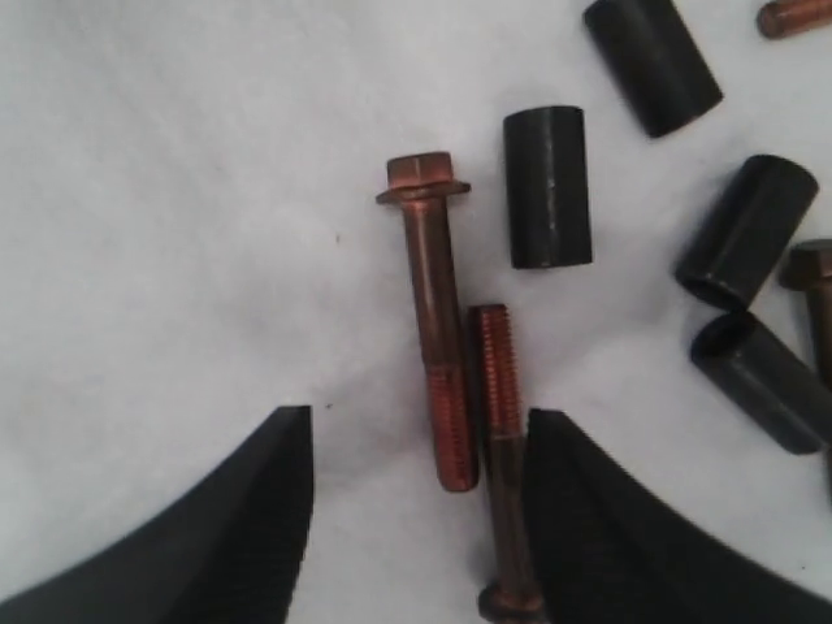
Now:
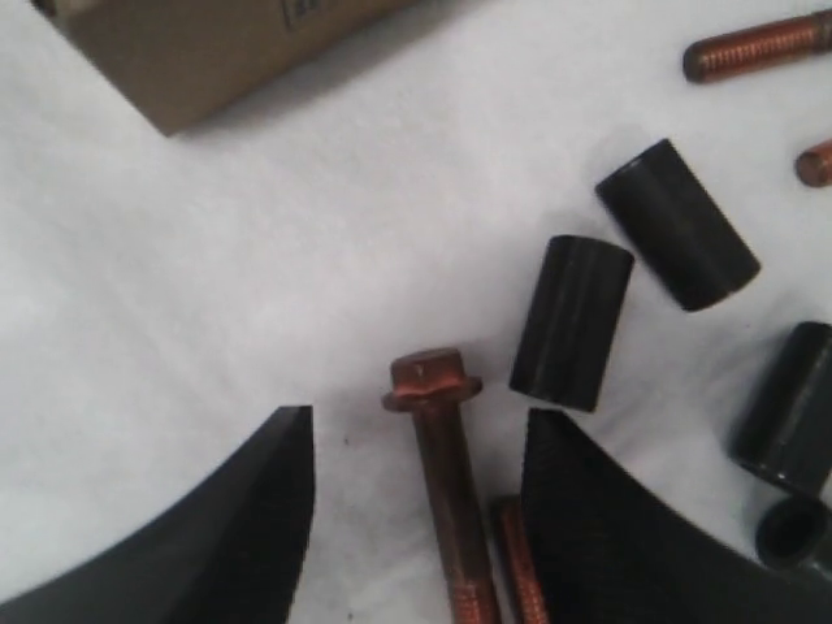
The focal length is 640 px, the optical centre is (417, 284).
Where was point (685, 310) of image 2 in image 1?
[651, 138]
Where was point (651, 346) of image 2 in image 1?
[618, 174]
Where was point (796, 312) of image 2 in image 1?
[743, 153]
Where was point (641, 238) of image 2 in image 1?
[619, 65]
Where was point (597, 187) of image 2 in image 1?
[585, 13]
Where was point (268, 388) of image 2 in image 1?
[263, 182]
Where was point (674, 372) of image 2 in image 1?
[635, 199]
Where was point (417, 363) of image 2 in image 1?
[414, 157]
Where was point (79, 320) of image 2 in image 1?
[75, 97]
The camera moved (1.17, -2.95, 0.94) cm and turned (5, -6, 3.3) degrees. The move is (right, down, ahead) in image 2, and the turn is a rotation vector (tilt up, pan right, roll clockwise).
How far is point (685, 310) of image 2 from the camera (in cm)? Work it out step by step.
Same point in image 1: (651, 138)
Lens distortion: small
With the camera's turn undone = (651, 138) rotated by (-5, 6, -3.3) degrees = (718, 175)
Shift in y = 175 - 310 = -135 px
Pixels from centre = 175 - 284 = -109 px
Depth = (focal length * move down - pixels from centre * move ahead) / shift = (640 * (-2.95) - (-109) * 0.94) / (-135) = (-1888 - (-102.46)) / (-135) = -1785.54 / (-135) = 13.2 cm
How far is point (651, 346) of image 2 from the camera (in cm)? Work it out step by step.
Same point in image 1: (618, 174)
Lens distortion: small
With the camera's turn undone = (618, 174) rotated by (-5, 6, -3.3) degrees = (686, 214)
Shift in y = 214 - 346 = -132 px
Pixels from centre = 214 - 284 = -70 px
Depth = (focal length * move down - pixels from centre * move ahead) / shift = (640 * (-2.95) - (-70) * 0.94) / (-132) = (-1888 - (-65.8)) / (-132) = -1822.2 / (-132) = 13.8 cm
